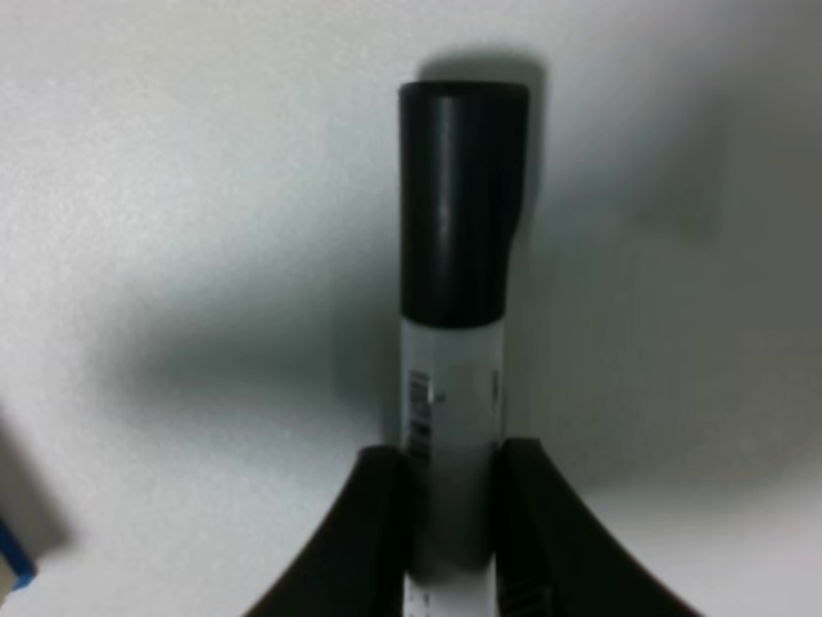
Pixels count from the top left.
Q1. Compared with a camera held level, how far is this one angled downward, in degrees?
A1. 69 deg.

